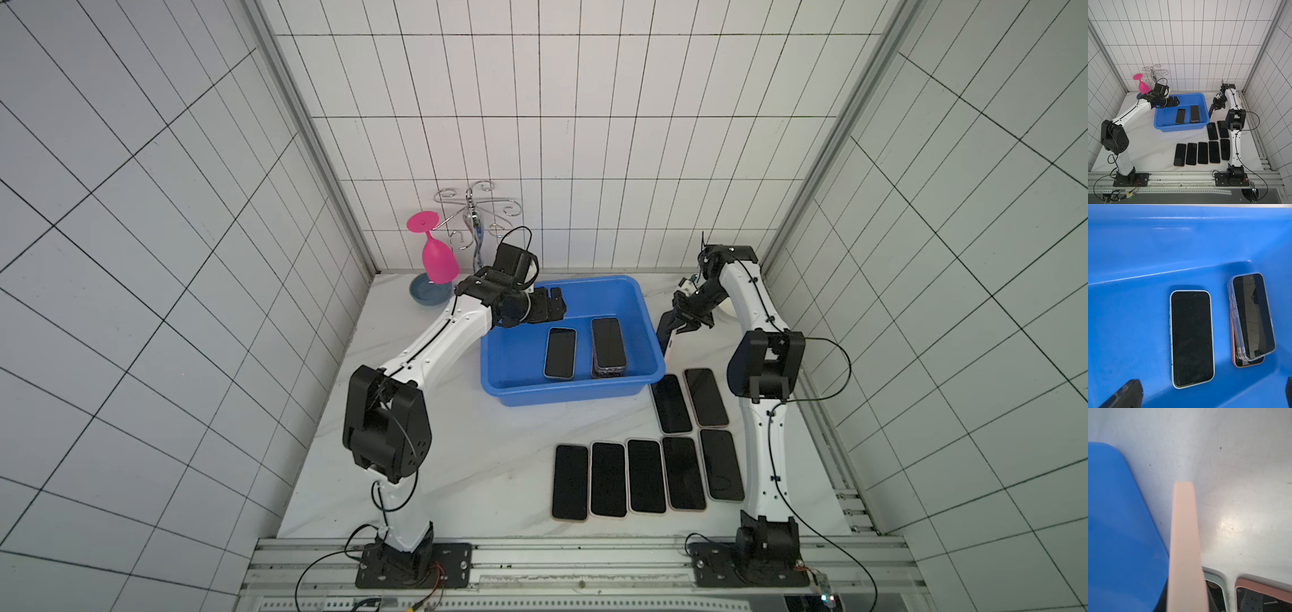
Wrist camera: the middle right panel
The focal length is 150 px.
Could you tell me the width of the single phone near <1192, 338>? Answer in cm.
~7.5cm
In terms of distance to the camera, which is greater: the blue storage box near <1149, 238> or the single phone near <1192, 338>?
the single phone
